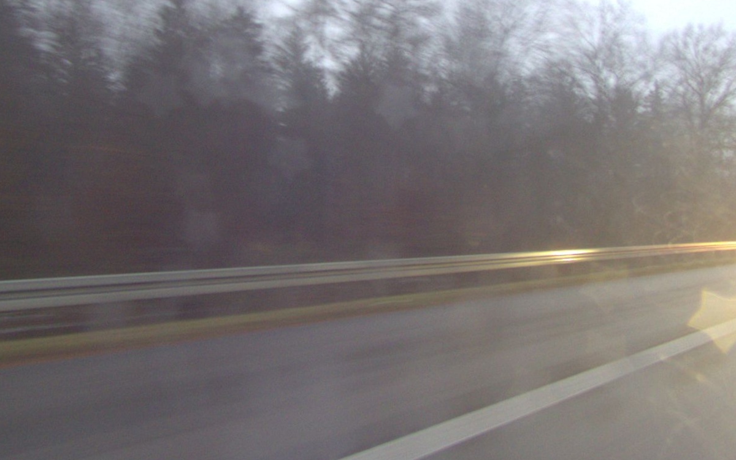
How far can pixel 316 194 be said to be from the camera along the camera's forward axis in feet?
164

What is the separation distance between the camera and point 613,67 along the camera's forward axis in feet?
195

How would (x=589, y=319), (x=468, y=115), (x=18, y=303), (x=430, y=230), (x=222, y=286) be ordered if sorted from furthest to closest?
(x=468, y=115) → (x=430, y=230) → (x=589, y=319) → (x=222, y=286) → (x=18, y=303)

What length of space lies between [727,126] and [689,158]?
8174mm

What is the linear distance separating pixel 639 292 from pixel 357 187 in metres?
25.4

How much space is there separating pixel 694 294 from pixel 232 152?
32.3ft

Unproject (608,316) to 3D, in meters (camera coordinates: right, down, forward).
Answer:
(3.55, 1.23, 9.56)

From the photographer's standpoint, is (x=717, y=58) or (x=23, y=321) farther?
(x=717, y=58)

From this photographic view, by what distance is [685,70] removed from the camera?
64.6m

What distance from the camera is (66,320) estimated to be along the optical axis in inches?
404

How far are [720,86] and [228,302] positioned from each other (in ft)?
212

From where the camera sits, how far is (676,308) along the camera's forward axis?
427 inches

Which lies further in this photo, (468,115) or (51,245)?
(468,115)

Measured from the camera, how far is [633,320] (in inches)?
371

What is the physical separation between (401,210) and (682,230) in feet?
68.8

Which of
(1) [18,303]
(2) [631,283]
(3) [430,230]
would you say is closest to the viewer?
(1) [18,303]

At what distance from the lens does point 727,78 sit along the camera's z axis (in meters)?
69.6

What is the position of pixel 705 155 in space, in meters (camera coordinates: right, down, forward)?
(35.46, -7.66, 68.16)

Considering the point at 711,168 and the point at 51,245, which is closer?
the point at 51,245

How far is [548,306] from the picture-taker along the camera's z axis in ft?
34.6

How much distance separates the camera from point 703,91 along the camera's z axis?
67.4 meters

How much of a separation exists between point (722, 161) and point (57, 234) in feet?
224

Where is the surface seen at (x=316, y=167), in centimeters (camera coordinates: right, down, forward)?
(-432, -495, 4998)
